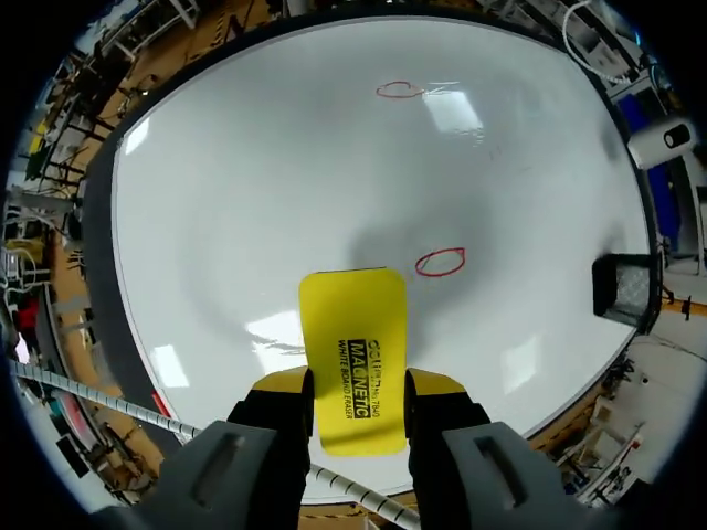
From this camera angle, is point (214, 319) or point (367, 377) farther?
point (214, 319)

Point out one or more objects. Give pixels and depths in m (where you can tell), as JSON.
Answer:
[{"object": "cup", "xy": [623, 289]}, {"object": "eraser", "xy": [350, 342], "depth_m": 0.094}]

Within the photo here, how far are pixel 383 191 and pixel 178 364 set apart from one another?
0.269 meters

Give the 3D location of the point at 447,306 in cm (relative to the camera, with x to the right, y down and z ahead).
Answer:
(7.2, 2.9, 17.7)

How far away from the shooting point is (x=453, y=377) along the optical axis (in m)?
0.180

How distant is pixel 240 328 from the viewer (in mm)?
177

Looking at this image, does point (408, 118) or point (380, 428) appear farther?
point (408, 118)

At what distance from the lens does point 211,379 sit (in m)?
0.180

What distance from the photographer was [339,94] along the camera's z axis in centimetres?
16.8

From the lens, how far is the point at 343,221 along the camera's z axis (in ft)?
0.571

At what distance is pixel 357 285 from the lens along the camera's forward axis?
0.094 meters

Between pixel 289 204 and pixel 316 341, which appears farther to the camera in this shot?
pixel 289 204

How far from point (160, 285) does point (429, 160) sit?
283 mm

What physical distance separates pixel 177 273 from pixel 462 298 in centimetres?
26.1

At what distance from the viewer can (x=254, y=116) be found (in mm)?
169

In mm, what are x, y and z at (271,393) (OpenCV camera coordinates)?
(-34, 47, 76)

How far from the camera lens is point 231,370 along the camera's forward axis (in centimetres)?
17.9

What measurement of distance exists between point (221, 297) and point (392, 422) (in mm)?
166
